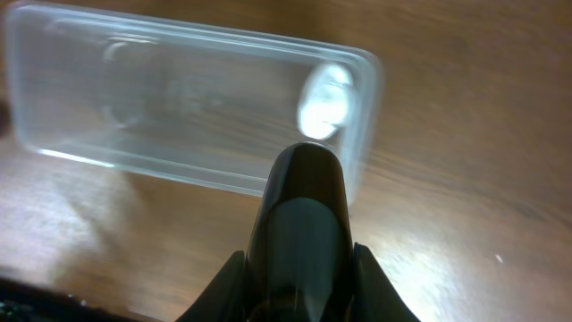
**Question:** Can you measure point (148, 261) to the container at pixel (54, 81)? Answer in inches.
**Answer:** about 10.5 inches

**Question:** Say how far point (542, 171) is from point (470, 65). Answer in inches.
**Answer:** about 5.7 inches

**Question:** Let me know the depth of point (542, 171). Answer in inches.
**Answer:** about 12.5 inches

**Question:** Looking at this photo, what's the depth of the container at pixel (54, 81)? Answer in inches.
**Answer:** about 14.3 inches

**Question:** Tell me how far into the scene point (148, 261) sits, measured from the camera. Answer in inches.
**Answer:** about 16.1 inches

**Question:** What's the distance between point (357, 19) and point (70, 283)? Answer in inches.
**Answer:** about 21.2 inches

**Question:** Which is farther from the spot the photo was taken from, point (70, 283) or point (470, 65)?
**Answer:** point (70, 283)

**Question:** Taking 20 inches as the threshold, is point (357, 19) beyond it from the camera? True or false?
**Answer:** false

